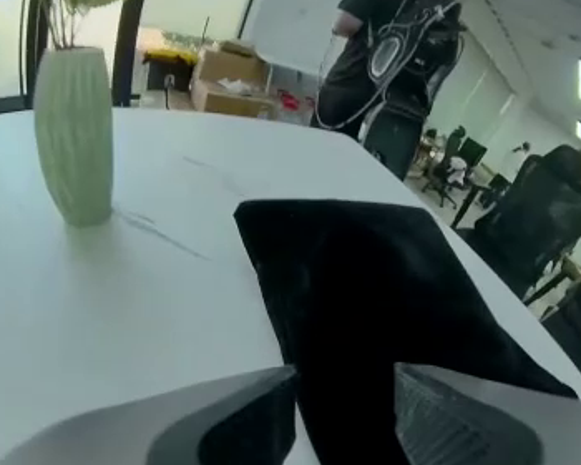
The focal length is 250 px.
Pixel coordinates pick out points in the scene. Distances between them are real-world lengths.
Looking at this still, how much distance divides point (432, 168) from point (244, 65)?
2.891 meters

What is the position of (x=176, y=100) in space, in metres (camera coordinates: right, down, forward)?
(-0.904, -1.005, 1.820)

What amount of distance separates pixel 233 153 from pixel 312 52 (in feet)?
7.838

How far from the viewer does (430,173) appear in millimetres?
3309

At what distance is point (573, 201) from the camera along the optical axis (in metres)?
0.737

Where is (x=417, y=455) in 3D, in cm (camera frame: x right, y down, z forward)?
(4.6, 9.0, 7.0)

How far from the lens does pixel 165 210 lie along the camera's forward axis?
222mm

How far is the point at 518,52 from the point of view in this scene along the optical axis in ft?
8.221

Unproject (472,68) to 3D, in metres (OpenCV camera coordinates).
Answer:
(2.655, -2.635, 2.854)

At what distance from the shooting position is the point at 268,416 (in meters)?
0.083

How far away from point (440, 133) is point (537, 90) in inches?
84.02

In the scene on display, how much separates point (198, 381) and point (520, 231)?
1.489 metres

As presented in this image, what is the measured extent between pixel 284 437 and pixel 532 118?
550.9cm

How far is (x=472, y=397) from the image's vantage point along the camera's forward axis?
0.179ft

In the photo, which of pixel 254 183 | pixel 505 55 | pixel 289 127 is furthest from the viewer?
pixel 505 55

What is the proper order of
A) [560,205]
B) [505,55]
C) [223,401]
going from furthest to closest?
1. [505,55]
2. [560,205]
3. [223,401]

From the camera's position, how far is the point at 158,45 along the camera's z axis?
1.790 m

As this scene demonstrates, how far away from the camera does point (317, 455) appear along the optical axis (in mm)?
105

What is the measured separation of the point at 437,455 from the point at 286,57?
104.10 inches

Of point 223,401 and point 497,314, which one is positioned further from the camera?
point 497,314

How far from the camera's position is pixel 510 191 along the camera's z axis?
3.362 feet

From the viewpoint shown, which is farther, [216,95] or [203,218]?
[216,95]

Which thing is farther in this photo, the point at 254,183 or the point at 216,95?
the point at 216,95
